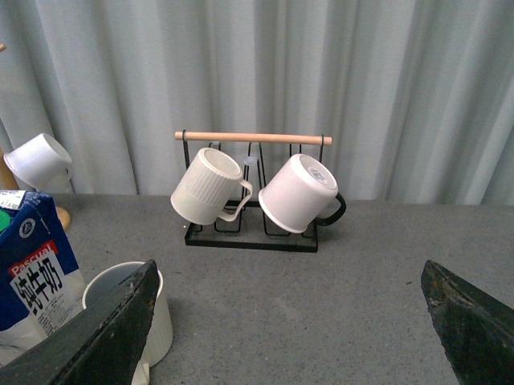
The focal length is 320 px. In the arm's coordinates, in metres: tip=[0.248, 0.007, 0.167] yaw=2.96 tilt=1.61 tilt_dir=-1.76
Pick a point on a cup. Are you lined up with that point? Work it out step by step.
Cup: at (213, 176)
Where the gripper would land, going straight down: below the image
Gap right in the image ≈ -0.075 m
Gap up in the image ≈ 0.340 m
Image right, in the arm's axes = (cos(yaw), sin(yaw)) = (cos(2.96), sin(2.96)) = (-0.984, 0.181)
Image up, in the arm's axes = (-sin(yaw), cos(yaw)) = (-0.181, -0.984)
Move = gap right · image right + gap up · image up = -0.075 · (-0.984, 0.181) + 0.340 · (-0.181, -0.984) = (0.012, -0.348) m
Target = tip + move = (0.248, 0.007) + (0.012, -0.348) = (0.260, -0.341) m
Length of the move = √(0.012² + (-0.348)²) = 0.348 m
Lined up (within 0.02 m)? 0.348 ≥ 0.02, so no
